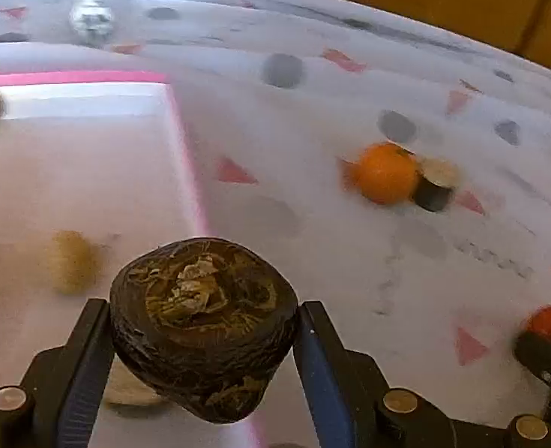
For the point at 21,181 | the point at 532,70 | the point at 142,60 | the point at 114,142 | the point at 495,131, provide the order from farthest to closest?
the point at 532,70 → the point at 495,131 → the point at 142,60 → the point at 114,142 → the point at 21,181

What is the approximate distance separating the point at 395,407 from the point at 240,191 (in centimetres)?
19.1

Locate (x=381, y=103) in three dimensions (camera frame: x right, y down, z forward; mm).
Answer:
(90, -96, 363)

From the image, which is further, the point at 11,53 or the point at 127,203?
the point at 11,53

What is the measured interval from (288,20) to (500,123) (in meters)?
0.23

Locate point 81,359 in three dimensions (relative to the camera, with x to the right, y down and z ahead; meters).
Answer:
(-0.038, 0.028, 0.085)

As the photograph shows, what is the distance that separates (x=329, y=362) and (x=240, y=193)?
17.4 centimetres

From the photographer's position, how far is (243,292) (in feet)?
0.36

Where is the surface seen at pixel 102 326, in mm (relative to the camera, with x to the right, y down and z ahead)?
(-40, 24, 100)

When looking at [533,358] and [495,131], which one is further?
[495,131]

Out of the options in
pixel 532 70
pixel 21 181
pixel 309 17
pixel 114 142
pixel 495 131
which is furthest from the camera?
pixel 532 70

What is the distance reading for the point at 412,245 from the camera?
10.84 inches

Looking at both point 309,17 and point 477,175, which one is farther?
point 309,17

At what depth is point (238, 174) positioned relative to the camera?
0.27m

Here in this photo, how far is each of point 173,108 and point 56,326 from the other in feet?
0.43

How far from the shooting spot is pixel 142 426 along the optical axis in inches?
6.25

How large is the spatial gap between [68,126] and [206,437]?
19.2cm

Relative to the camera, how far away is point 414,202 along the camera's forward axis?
0.999 feet

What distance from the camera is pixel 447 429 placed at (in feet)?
0.24

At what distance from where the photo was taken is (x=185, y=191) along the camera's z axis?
0.22 meters

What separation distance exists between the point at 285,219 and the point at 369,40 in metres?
0.27

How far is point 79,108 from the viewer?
0.26m

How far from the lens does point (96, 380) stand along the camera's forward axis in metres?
0.09
